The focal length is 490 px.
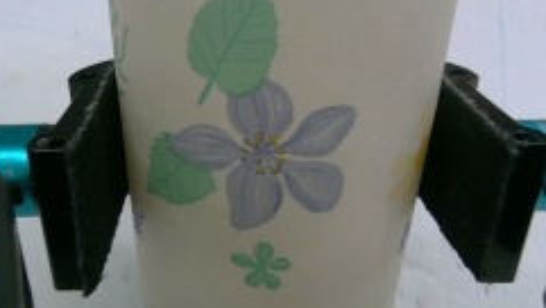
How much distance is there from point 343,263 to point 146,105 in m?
0.037

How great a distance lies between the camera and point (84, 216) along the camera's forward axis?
0.068 metres

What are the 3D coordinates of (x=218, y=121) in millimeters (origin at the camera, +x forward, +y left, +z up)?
(64, 7, 4)

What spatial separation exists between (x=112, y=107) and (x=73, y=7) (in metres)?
0.185

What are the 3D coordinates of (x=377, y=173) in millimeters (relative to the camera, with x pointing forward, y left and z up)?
(71, -14, -3)

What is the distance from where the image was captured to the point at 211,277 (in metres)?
0.074

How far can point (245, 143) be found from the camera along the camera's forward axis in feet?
0.211

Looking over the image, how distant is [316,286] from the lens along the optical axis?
0.075 m

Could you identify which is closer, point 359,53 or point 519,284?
point 359,53

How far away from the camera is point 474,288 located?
0.463 ft

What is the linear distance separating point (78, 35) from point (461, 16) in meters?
0.178

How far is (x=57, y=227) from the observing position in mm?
66

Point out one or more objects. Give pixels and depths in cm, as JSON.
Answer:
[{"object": "flowered paper cup", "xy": [282, 112], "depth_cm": 6.2}]

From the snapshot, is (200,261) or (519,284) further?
(519,284)

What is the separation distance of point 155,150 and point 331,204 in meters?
0.026

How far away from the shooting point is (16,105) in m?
0.185

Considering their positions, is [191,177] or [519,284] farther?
[519,284]

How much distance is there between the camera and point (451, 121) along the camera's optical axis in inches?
3.29
